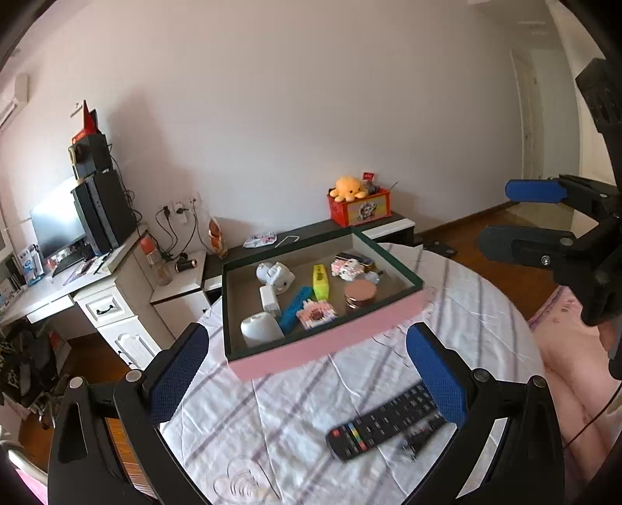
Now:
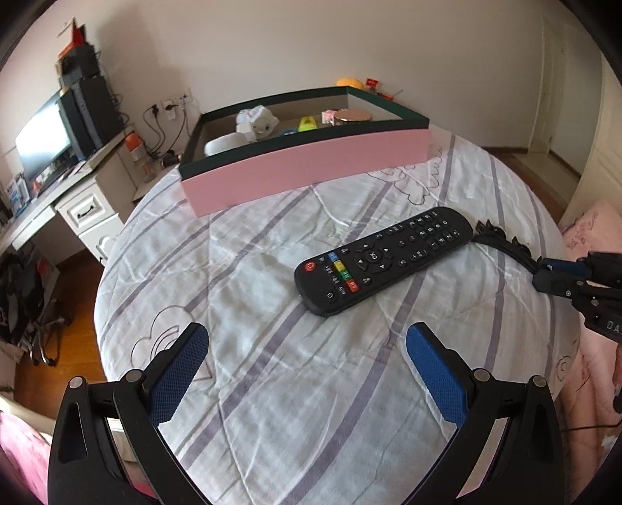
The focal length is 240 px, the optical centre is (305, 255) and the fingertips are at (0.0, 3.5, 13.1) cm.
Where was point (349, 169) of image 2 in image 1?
[359, 337]
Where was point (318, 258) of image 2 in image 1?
[341, 427]
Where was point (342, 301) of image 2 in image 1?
[356, 454]
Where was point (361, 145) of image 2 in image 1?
[368, 322]
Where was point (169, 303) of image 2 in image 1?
[239, 454]
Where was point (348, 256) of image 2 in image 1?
[361, 426]
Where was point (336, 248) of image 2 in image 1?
[352, 418]
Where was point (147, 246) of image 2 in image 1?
[205, 405]
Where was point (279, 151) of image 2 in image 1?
[304, 339]
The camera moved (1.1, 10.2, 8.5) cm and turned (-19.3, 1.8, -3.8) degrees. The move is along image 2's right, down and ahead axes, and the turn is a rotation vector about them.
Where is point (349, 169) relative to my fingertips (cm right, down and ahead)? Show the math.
Match in image 1: (359, 337)
Lens distortion: too large to triangulate
Estimated depth ≈ 24.0 cm
Right of the camera ≈ 4.7 cm
Down from the camera ≈ -9.2 cm
From the fingertips = (right, down, depth) - fingertips = (4.7, -9.2, 24.0) - (0.0, 3.5, 13.1) = (4.7, -12.7, 10.9) cm
Between the fingers? no
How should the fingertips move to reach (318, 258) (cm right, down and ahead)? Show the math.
Match in image 1: (341, 427)
Lens distortion: too large to triangulate
Estimated depth ≈ 16.3 cm
Right of the camera = (x - centre x) × depth / focal length = (318 - 305) × 16.3 / 240 = 0.9 cm
Down from the camera = (y - centre y) × depth / focal length = (258 - 255) × 16.3 / 240 = 0.2 cm
From the fingertips = (right, down, depth) - fingertips = (0.9, 0.2, 16.3) - (0.0, 3.5, 13.1) = (0.9, -3.3, 3.2) cm
Between the fingers? no
